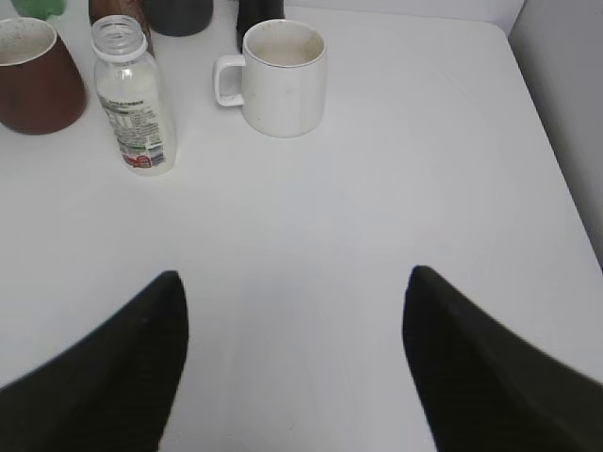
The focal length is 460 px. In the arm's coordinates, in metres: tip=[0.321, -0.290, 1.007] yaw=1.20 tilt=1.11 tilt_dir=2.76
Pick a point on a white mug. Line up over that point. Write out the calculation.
White mug: at (284, 104)
Spot straight below the gripper: below the picture
Offset right in the picture ~ -0.004 m
Offset up in the picture ~ 0.304 m
Picture right, in the arm's axes = (cos(yaw), sin(yaw)) = (cos(1.20), sin(1.20)) = (0.362, 0.932)
Picture up, in the arm's axes = (-sin(yaw), cos(yaw)) = (-0.932, 0.362)
Move = offset right * picture right + offset up * picture up = -0.004 * (0.362, 0.932) + 0.304 * (-0.932, 0.362) = (-0.285, 0.106) m
Goal = tip + move = (0.321, -0.290) + (-0.285, 0.106) = (0.036, -0.184) m
Distance to move = sqrt((-0.285)**2 + 0.106**2) = 0.304 m
Lined up before moving (within 0.02 m)? 0.304 >= 0.02, so no
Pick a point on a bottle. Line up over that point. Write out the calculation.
Bottle: at (128, 82)
Spot straight below the gripper: below the picture
Offset right in the picture ~ -0.125 m
Offset up in the picture ~ 0.249 m
Picture right, in the arm's axes = (cos(yaw), sin(yaw)) = (cos(1.20), sin(1.20)) = (0.362, 0.932)
Picture up, in the arm's axes = (-sin(yaw), cos(yaw)) = (-0.932, 0.362)
Move = offset right * picture right + offset up * picture up = -0.125 * (0.362, 0.932) + 0.249 * (-0.932, 0.362) = (-0.277, -0.026) m
Goal = tip + move = (0.321, -0.290) + (-0.277, -0.026) = (0.044, -0.316) m
Distance to move = sqrt((-0.277)**2 + (-0.026)**2) = 0.278 m
Lined up before moving (within 0.02 m)? 0.278 >= 0.02, so no
